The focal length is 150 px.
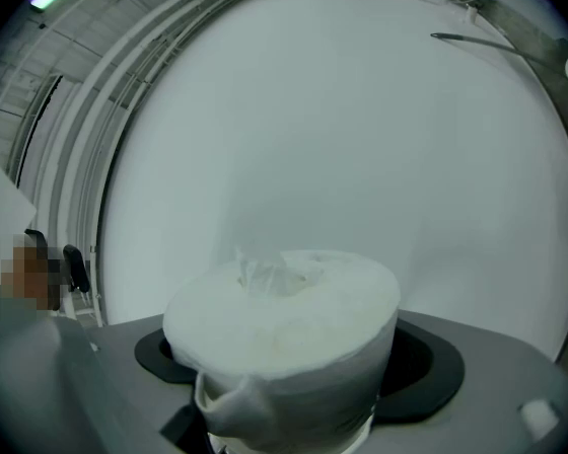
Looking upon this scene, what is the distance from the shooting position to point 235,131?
287 millimetres

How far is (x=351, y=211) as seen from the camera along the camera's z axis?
21.4cm

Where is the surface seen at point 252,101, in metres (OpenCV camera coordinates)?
(-0.073, -0.280, 0.285)

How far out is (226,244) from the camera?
10.64 inches

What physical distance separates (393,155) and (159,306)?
0.634 meters

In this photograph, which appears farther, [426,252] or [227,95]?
[227,95]

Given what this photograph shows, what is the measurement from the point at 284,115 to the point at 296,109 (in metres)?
0.025

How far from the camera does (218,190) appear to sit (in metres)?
0.285

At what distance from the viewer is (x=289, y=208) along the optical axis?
0.241 meters

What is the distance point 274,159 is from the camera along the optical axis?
10.05 inches

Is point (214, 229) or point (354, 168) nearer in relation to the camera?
point (354, 168)

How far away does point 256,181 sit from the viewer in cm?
26.1

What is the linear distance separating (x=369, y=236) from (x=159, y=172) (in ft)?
1.786

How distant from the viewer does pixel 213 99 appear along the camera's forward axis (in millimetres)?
319

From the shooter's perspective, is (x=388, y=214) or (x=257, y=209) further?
(x=257, y=209)

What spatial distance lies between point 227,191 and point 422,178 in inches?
13.17

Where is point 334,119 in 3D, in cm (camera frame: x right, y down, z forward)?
(8.6, -18.9, 22.8)

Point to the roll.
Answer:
(284,333)
